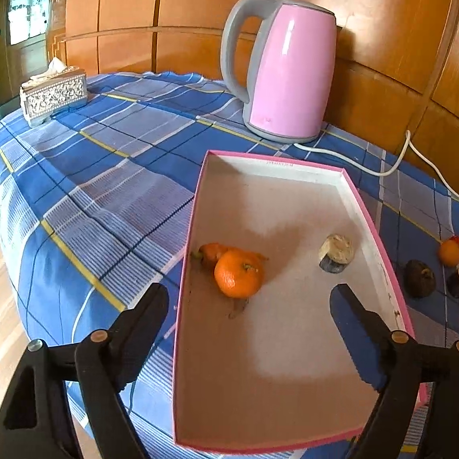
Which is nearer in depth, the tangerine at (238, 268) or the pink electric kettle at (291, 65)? The nearer one is the tangerine.
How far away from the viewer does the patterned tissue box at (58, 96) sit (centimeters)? Approximately 37.1 cm.
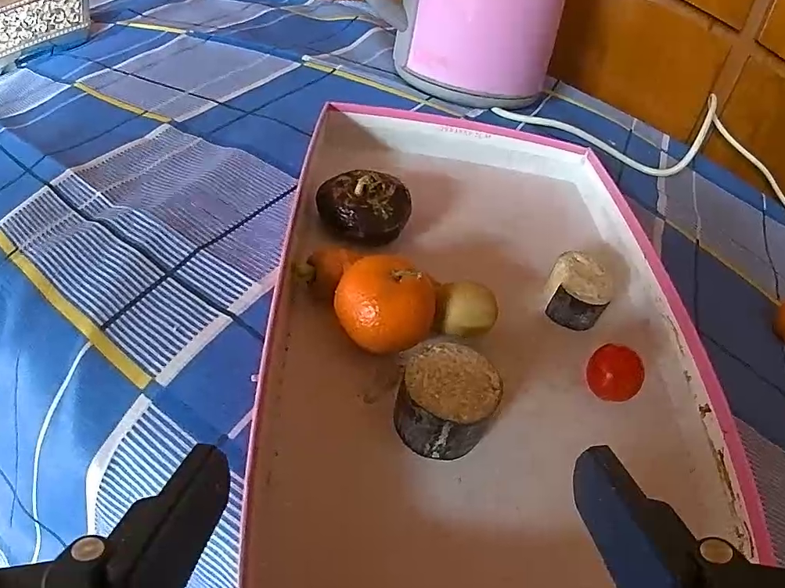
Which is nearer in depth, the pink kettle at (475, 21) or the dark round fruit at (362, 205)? The nearer one is the dark round fruit.
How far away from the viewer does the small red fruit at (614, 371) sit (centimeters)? Approximately 18.4 cm.
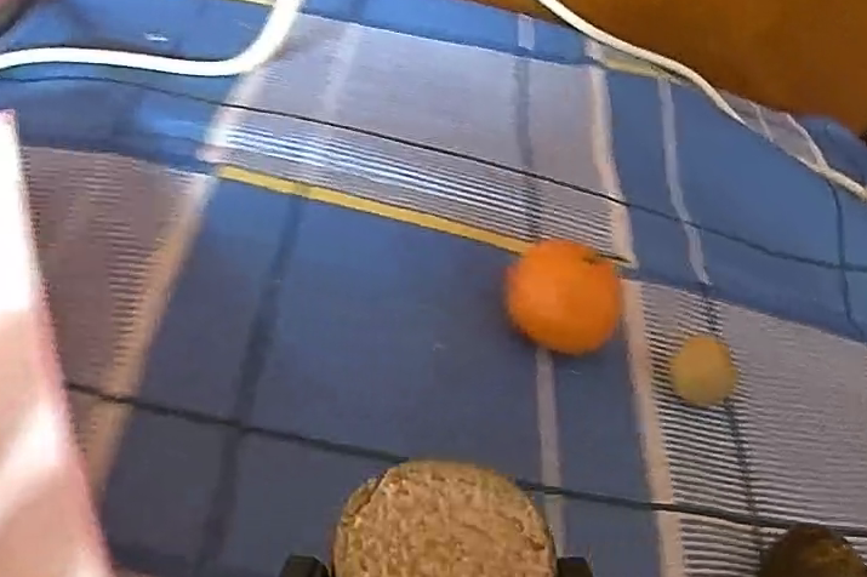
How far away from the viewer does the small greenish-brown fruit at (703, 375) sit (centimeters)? Approximately 24.6 cm.
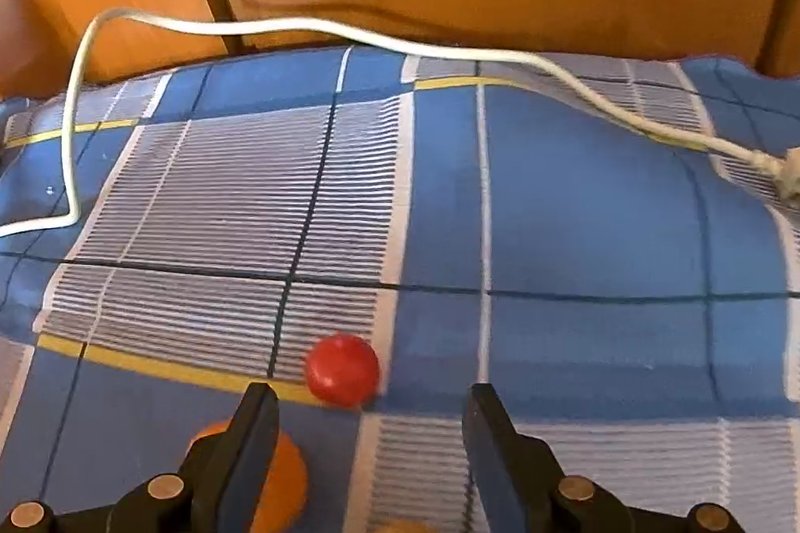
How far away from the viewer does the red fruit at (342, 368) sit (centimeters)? Approximately 15.2 cm.
